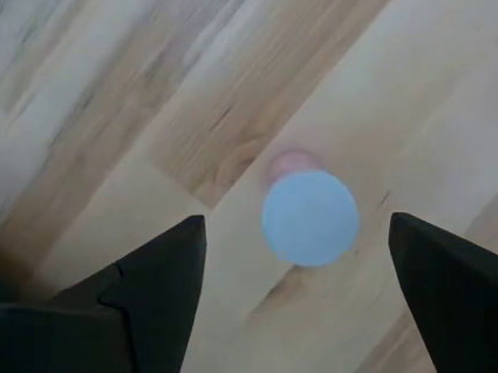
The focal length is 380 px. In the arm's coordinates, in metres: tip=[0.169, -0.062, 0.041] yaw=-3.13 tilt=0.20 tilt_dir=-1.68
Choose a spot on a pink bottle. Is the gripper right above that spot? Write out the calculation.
Pink bottle: at (308, 219)
Spot straight below the gripper: (297, 231)
Offset right in the picture ≈ 0.002 m
Offset up in the picture ≈ 0.005 m
Picture right, in the arm's axes = (cos(yaw), sin(yaw)) = (cos(-3.13), sin(-3.13)) = (-1.000, -0.012)
Picture up, in the arm's axes = (-sin(yaw), cos(yaw)) = (0.012, -1.000)
Move = offset right · picture right + offset up · picture up = 0.002 · (-1.000, -0.012) + 0.005 · (0.012, -1.000) = (-0.002, -0.005) m
Goal = tip + move = (0.169, -0.062) + (-0.002, -0.005) = (0.167, -0.067) m
Length of the move = √((-0.002)² + (-0.005)²) = 0.005 m
Lined up (within 0.02 m)? 0.005 < 0.02, so yes
